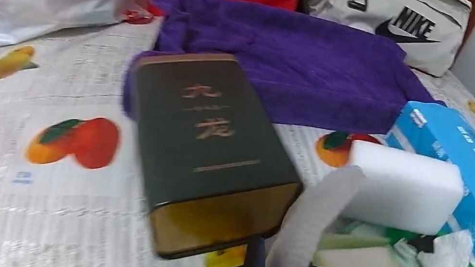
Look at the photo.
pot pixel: Not in view
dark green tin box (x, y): <211, 143>
